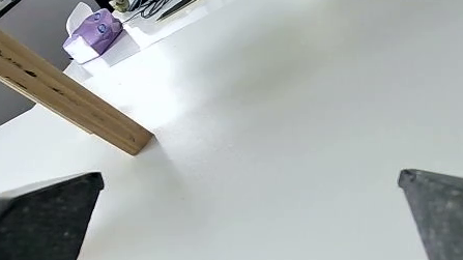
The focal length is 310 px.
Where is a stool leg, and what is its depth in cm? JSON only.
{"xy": [39, 91], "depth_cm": 28.3}
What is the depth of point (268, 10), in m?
0.41
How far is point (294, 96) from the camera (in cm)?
27.6
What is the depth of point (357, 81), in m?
0.25
